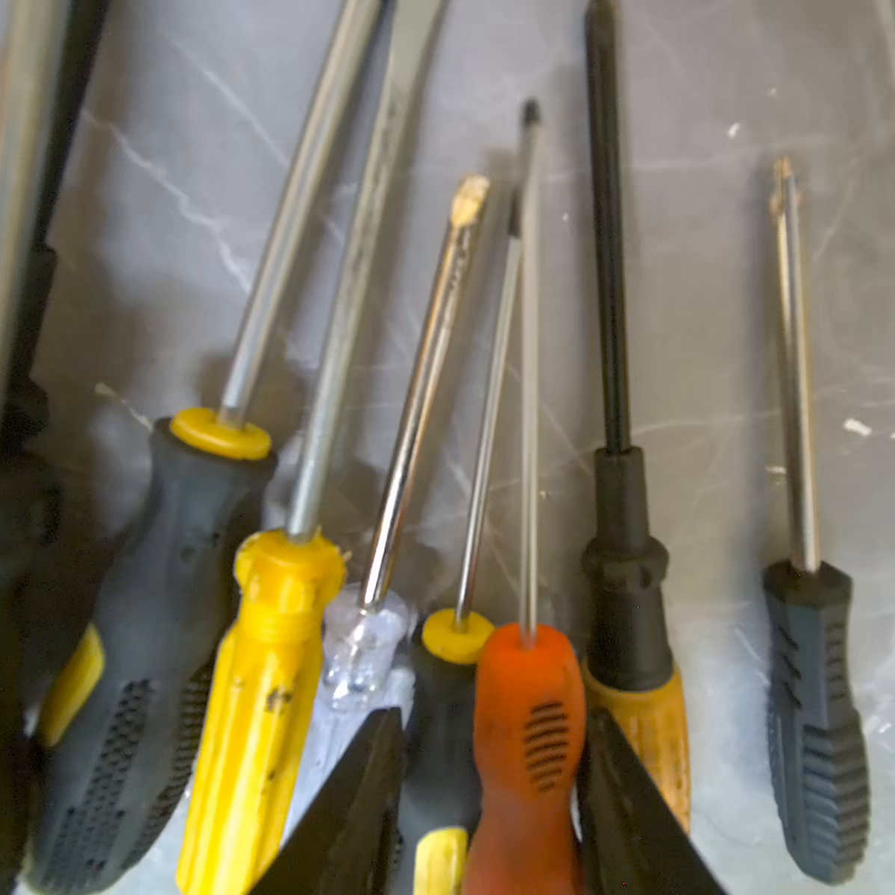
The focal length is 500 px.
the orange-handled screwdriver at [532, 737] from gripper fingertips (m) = 0.019
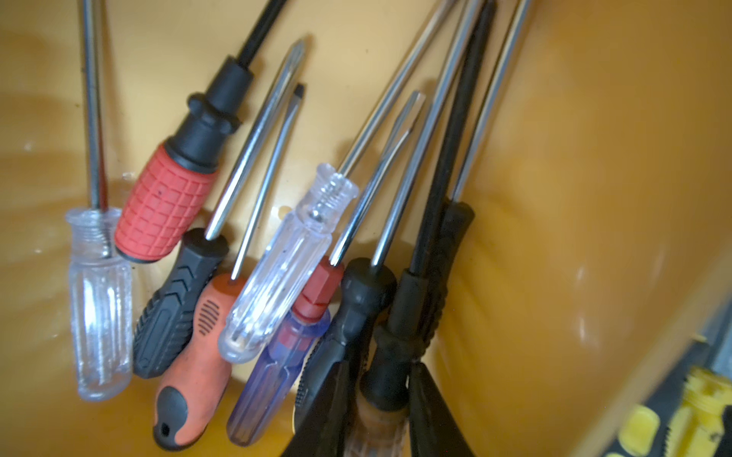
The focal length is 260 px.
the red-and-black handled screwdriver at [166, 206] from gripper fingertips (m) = 0.093
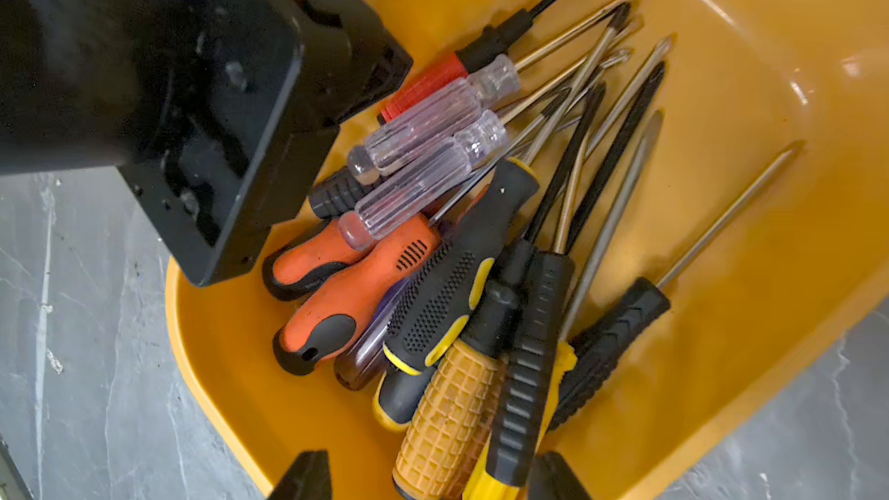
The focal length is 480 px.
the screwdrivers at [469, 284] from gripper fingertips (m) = 0.085
